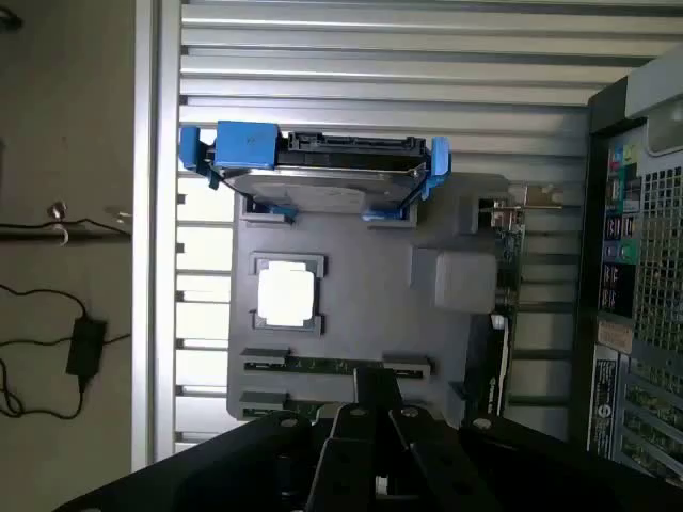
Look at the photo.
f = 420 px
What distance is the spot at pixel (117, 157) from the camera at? 1169 mm
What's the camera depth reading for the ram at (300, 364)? 339 mm
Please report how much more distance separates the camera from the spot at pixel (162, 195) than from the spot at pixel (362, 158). 158 mm
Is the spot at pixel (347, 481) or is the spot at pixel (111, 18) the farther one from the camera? the spot at pixel (111, 18)
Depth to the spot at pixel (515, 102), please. 332 mm
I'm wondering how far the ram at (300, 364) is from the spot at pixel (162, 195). 178 mm
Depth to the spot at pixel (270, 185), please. 218 mm
